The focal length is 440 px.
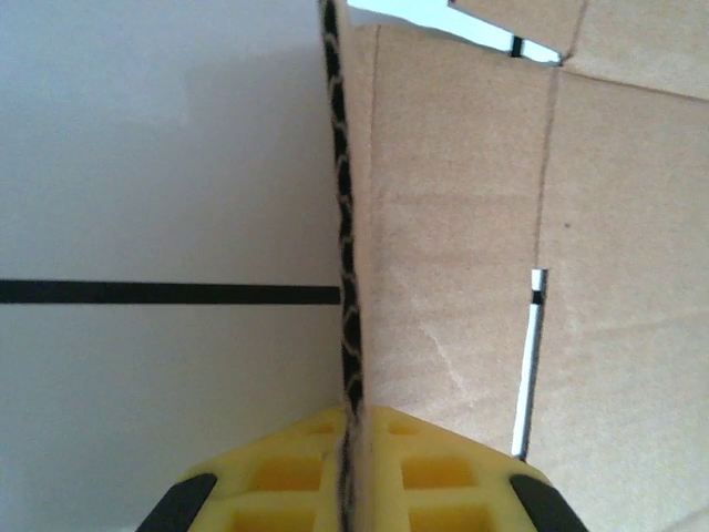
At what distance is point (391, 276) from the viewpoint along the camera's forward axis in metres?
0.098

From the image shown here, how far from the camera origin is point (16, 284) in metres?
0.068

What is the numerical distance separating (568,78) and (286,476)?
0.113 metres

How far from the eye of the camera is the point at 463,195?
103 mm

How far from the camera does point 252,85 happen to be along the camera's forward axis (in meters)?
0.078

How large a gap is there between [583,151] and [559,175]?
11 millimetres

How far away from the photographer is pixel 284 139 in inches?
3.25

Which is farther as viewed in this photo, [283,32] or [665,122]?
[665,122]

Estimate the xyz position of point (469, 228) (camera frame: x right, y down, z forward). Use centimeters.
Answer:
(2.8, -1.0, 10.5)

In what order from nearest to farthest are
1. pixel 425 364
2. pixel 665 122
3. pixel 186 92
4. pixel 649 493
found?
pixel 186 92
pixel 425 364
pixel 665 122
pixel 649 493

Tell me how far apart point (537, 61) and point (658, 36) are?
4.7 centimetres

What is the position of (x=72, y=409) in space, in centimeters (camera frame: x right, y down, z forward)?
(-4.8, 2.4, 7.5)

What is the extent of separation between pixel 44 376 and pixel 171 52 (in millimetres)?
58

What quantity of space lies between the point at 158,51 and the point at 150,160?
0.018 m

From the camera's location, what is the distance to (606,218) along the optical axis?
0.417 ft

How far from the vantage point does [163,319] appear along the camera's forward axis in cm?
7.9

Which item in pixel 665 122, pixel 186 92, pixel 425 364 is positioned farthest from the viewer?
pixel 665 122

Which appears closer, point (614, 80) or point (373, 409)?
point (373, 409)

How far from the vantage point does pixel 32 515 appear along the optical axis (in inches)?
2.96

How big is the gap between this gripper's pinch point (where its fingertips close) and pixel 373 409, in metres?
0.009

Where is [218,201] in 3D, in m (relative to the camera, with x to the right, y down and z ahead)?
(-0.024, -0.012, 0.079)

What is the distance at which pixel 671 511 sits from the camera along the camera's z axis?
17.6 cm

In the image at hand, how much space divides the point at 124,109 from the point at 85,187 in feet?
0.047

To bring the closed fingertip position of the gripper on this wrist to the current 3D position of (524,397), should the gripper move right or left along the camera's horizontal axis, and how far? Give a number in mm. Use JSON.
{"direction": "right", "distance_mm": 48}

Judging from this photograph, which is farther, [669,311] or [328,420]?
[669,311]

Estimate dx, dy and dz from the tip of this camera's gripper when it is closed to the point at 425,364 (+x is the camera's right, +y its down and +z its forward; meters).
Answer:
(0.016, -0.011, 0.013)

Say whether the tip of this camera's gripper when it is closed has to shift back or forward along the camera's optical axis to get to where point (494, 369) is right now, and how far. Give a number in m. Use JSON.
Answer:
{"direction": "forward", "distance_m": 0.024}
